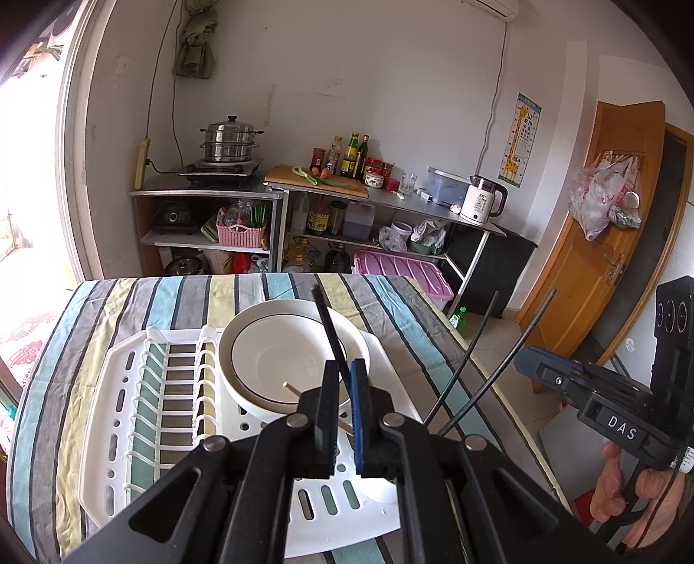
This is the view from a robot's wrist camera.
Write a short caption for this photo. Dish rack on a striped tablecloth in a home kitchen
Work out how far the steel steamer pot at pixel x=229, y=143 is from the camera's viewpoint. around 96.0 centimetres
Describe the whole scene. A table with a striped cloth holds a white dish rack with white bowls in it, and dark gripper jaws reach in from the bottom of the view. Behind it, metal counters along a pale wall hold a steamer pot, bottles, jars, a cutting board and a kettle. A wooden door stands open on the right, and a hand is visible near a device marked DAS.
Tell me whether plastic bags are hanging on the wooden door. Yes, plastic bags are hanging on the wooden door.
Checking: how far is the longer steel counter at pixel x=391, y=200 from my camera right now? around 114.4 centimetres
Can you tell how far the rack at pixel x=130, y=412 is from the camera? around 20.8 centimetres
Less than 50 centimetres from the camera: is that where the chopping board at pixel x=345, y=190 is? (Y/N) N
